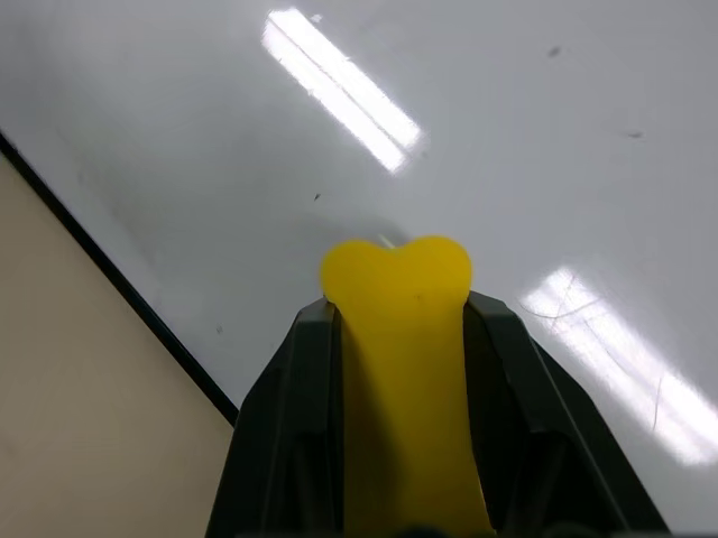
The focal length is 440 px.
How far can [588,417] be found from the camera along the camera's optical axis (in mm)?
65

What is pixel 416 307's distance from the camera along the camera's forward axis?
0.287 feet

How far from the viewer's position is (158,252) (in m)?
0.13

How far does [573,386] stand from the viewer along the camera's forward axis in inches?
2.70

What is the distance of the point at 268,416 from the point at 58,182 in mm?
122

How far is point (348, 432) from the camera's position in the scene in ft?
0.27

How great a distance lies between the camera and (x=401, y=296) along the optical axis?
88 mm

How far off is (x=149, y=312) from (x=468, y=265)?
0.10 meters

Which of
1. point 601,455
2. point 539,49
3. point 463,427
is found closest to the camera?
point 601,455

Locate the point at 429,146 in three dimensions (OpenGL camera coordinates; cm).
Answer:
(2.2, 3.5, -12.8)

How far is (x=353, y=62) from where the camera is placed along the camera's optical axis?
0.434 feet

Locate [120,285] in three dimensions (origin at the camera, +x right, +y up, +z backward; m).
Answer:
(-0.072, -0.005, -0.136)

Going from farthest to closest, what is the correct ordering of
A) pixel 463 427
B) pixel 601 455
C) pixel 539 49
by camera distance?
1. pixel 539 49
2. pixel 463 427
3. pixel 601 455

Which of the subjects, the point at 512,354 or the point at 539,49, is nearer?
the point at 512,354

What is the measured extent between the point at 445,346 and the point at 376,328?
1.4 centimetres

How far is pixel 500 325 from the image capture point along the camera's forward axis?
0.08m

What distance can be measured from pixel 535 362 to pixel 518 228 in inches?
2.44

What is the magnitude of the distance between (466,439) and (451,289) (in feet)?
0.09

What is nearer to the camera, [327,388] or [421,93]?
[327,388]

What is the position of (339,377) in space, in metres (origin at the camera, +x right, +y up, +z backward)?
(-0.003, -0.019, -0.077)

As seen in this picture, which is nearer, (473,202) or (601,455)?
(601,455)

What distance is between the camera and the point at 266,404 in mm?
67
